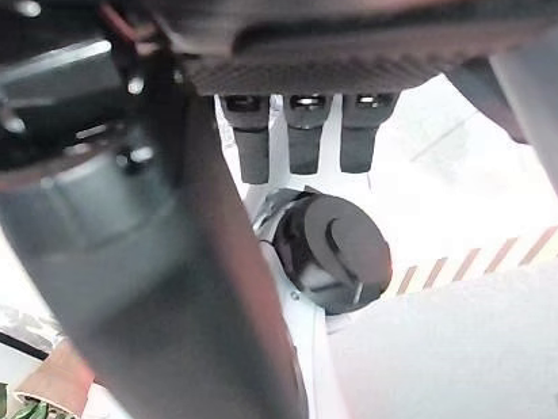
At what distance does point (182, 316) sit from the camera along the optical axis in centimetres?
6.3

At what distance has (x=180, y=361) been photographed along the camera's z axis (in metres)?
0.067

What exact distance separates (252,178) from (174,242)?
4.67 inches

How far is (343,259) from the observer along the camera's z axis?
0.791ft

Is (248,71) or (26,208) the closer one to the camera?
(26,208)

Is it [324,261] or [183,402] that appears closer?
[183,402]

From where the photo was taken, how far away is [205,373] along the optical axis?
0.231 ft

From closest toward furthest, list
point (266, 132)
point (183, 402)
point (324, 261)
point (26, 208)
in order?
point (26, 208) < point (183, 402) < point (266, 132) < point (324, 261)

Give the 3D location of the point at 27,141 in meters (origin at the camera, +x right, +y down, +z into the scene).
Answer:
(-0.034, -0.009, 0.053)

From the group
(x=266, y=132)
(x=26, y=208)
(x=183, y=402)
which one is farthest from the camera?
(x=266, y=132)

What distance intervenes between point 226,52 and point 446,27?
0.033 meters

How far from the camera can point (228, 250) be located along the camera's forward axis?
0.068 meters

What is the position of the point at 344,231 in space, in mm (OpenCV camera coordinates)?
(40, 13, 258)

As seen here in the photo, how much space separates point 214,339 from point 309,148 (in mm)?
113

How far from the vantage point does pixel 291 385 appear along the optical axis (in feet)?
0.292

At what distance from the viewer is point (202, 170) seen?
0.063 m

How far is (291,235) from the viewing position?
0.796 ft

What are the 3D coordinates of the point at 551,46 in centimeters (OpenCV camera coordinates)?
(5.4, -3.3, 8.3)

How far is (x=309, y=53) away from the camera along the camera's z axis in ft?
0.222

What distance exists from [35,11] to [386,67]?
5.6 cm

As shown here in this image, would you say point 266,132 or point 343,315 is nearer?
point 266,132
